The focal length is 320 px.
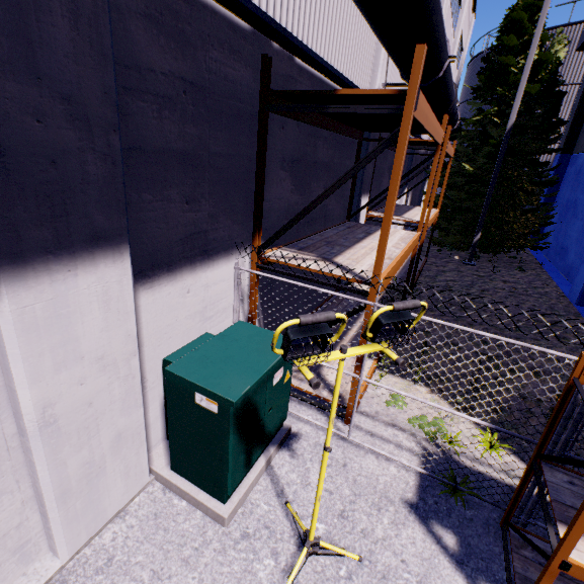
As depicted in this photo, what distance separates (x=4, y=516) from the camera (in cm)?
260

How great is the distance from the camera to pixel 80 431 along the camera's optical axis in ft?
9.10

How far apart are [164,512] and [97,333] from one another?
2.22 m

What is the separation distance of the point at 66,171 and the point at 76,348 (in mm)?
1334

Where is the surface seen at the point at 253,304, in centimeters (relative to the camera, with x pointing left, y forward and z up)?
(61, 507, -18)

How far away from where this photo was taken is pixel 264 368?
3.43m

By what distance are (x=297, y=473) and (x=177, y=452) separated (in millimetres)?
1499

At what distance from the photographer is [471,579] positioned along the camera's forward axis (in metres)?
3.29

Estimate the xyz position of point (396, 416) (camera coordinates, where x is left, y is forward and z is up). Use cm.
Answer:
(-164, 523, -195)

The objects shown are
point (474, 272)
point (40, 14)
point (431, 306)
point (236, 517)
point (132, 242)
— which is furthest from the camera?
point (474, 272)

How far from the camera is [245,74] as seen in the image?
373cm

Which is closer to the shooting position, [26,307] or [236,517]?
[26,307]

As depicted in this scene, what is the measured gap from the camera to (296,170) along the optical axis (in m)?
5.47

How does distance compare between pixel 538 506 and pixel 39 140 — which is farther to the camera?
pixel 538 506

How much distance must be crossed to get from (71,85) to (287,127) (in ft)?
11.1

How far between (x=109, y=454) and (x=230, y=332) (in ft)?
5.59

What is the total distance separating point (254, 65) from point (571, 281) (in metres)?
14.6

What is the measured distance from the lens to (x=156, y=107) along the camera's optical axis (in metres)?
2.82

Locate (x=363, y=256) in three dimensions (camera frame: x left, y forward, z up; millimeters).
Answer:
(-1187, 5387, 601)

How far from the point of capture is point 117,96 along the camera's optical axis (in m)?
2.49

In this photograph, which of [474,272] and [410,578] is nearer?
[410,578]

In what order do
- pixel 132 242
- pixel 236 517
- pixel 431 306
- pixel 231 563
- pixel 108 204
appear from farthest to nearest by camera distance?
pixel 431 306 → pixel 236 517 → pixel 231 563 → pixel 132 242 → pixel 108 204

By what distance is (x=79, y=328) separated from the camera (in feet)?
8.24
